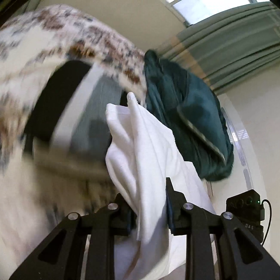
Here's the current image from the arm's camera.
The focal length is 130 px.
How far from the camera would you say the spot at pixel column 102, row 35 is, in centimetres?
62.7 centimetres from the camera.
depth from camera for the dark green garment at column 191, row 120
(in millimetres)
That's 536 millimetres.
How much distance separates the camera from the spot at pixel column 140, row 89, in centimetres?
I'd estimate 67.1 centimetres.
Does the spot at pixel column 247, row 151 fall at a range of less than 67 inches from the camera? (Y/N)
Y
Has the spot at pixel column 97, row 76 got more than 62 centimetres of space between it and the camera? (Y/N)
N
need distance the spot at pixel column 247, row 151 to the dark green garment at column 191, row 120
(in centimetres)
roughly 78.7 centimetres
